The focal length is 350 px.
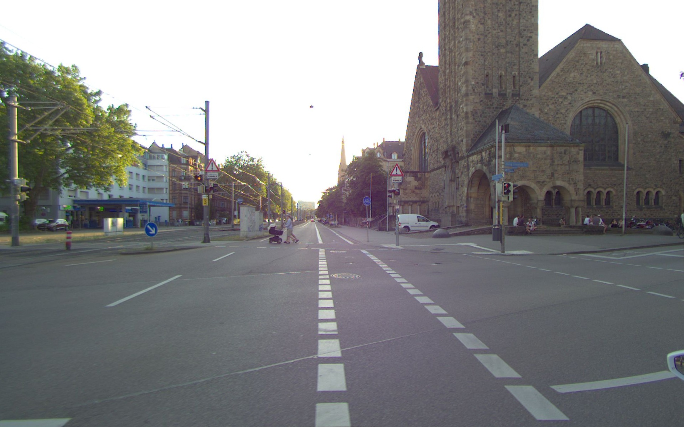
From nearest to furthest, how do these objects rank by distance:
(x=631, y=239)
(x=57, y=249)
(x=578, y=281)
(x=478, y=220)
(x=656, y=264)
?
1. (x=578, y=281)
2. (x=656, y=264)
3. (x=57, y=249)
4. (x=631, y=239)
5. (x=478, y=220)

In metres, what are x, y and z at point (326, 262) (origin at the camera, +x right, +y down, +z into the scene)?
(-0.57, 1.38, 10.94)

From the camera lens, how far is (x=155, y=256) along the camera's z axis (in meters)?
12.1

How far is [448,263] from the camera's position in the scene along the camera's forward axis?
10962 millimetres

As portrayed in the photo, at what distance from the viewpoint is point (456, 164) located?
33805mm

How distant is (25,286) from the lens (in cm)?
696

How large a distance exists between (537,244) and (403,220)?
57.5 feet

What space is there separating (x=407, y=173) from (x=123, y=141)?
35791mm

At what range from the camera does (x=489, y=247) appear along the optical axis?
17.0 m

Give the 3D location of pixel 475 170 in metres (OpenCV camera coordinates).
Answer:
(11.52, -3.86, 30.98)

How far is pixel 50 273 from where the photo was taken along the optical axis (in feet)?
27.5

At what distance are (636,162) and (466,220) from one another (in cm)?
1955

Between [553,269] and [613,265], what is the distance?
1.93 metres

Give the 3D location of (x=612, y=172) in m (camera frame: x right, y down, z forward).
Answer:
(26.93, -4.18, 35.27)

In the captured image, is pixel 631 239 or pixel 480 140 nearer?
pixel 631 239

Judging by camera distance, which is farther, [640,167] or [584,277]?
[640,167]

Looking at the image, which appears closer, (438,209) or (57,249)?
(57,249)

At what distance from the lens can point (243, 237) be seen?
848 inches

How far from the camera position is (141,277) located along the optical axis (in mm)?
8036

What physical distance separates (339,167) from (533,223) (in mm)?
43041

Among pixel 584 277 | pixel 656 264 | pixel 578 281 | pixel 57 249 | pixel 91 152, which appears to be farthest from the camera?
pixel 91 152

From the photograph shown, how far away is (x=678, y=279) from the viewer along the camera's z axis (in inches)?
315

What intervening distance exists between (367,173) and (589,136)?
28.9m
